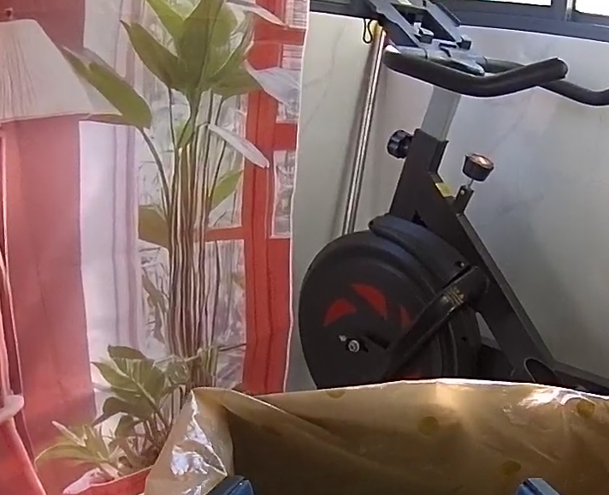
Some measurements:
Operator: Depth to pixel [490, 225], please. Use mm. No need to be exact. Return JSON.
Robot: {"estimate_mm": 1409}
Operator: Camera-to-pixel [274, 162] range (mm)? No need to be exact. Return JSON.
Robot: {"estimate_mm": 1016}
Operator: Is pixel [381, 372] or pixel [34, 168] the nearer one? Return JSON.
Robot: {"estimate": "pixel [34, 168]"}
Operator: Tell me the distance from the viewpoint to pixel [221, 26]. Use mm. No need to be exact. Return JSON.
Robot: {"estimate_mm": 875}
